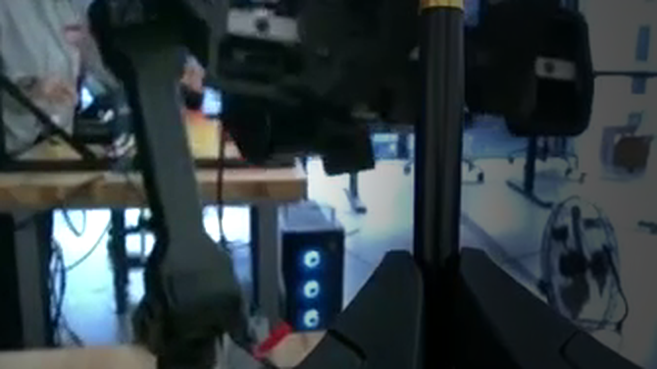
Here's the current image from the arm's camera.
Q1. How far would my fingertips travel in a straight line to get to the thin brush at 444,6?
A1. approx. 4.7cm

